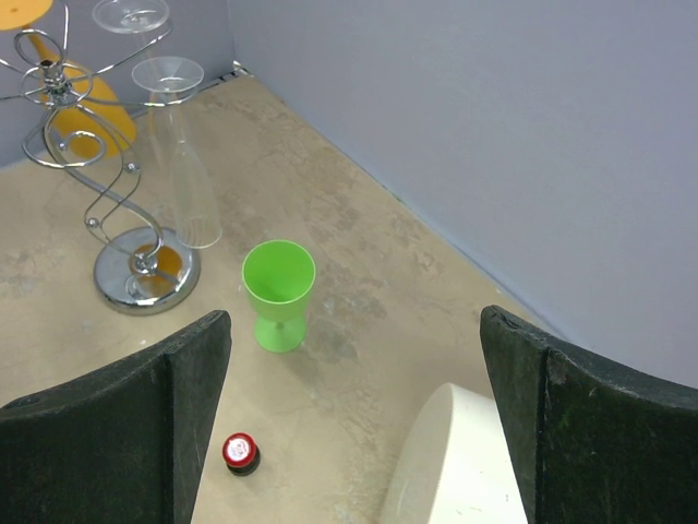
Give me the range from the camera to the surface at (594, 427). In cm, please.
Relative to the camera, the surface at (594, 427) sits at a depth of 7.9 centimetres.
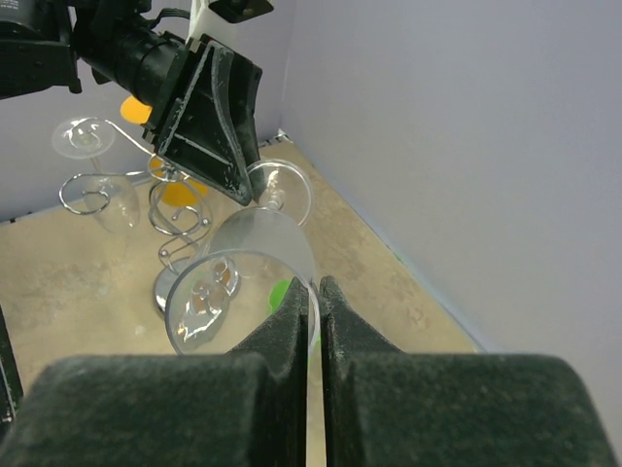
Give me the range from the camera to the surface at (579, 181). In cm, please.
Relative to the camera, the surface at (579, 181) sits at a depth of 51.6 centimetres.
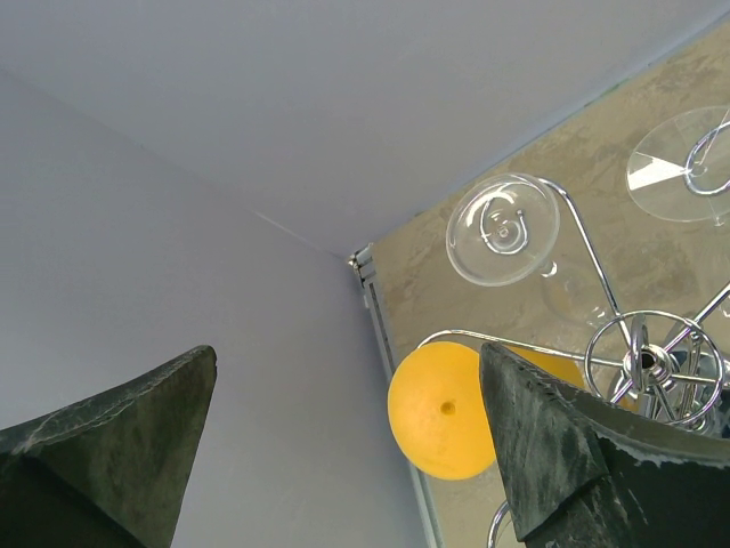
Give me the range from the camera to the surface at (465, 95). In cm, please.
Relative to the camera, the surface at (465, 95) sits at a depth of 59.3 centimetres.
